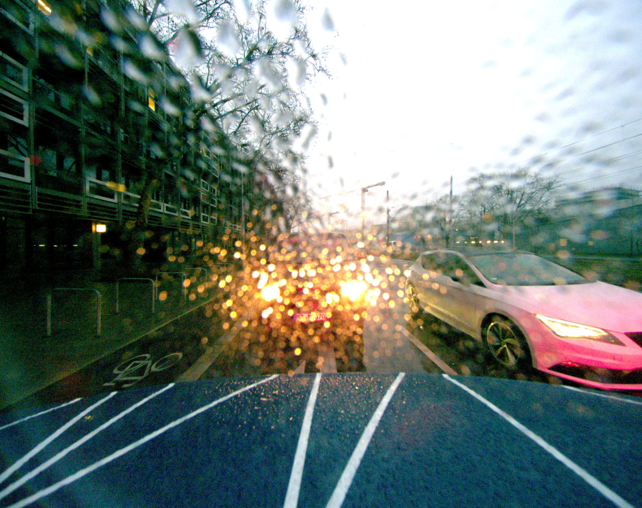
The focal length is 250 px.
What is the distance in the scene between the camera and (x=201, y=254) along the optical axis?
30949 mm

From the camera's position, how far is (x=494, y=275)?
4516 mm

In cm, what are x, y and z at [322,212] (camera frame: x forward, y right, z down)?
(6309, 52, -1072)

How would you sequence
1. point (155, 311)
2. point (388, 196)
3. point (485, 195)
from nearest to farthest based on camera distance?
point (155, 311), point (388, 196), point (485, 195)

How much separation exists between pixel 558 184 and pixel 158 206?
7761 cm

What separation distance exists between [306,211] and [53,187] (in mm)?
45859

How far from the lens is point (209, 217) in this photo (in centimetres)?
3056

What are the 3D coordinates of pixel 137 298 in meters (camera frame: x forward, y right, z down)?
(8.21, -6.12, 1.49)

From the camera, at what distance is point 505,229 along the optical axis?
6584 centimetres

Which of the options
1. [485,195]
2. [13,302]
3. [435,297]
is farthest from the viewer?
[485,195]

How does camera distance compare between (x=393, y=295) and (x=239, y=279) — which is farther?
(x=239, y=279)

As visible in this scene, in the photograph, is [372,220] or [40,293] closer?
[40,293]

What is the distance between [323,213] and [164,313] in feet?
190

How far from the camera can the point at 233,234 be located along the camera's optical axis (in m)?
40.8

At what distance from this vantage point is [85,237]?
15667 millimetres

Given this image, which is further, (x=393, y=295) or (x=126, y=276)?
(x=126, y=276)

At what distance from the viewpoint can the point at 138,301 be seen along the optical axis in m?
7.74

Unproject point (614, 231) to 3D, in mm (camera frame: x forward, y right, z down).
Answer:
(34202, 40768, -3162)

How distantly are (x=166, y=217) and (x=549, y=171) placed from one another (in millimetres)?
74531

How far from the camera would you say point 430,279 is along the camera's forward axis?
4.81 meters

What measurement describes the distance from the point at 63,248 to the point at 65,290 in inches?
587

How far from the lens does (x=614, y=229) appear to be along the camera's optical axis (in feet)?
112

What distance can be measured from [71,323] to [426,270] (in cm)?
791
